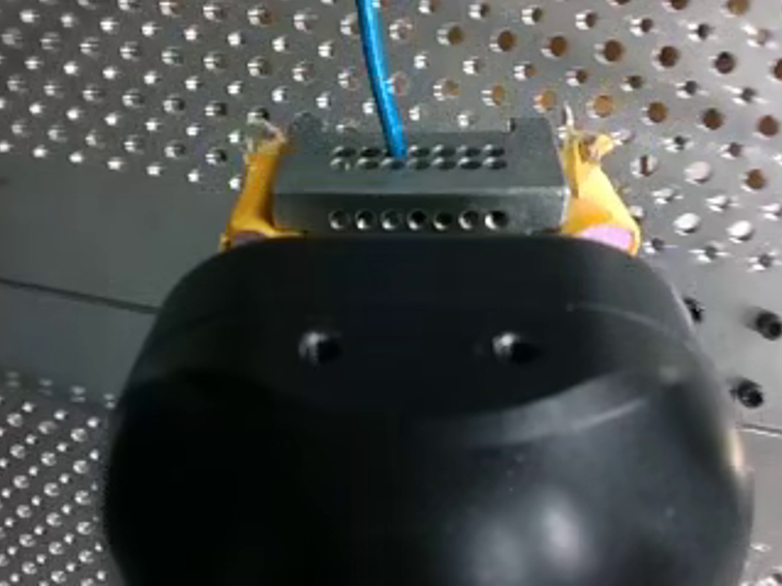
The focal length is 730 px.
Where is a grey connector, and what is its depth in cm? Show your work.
Position in the image: (476, 182)
Edge pixels: (278, 175), (562, 175)
Size in pixels = 562 − 278 = 284 px
True size ≈ 4.7 cm
Distance from the camera = focal length × true size ÷ size in pixels = 730 × 4.7 ÷ 284 = 12.1 cm
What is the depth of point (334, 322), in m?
0.08
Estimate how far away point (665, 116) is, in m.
0.28
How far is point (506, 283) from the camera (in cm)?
8.7
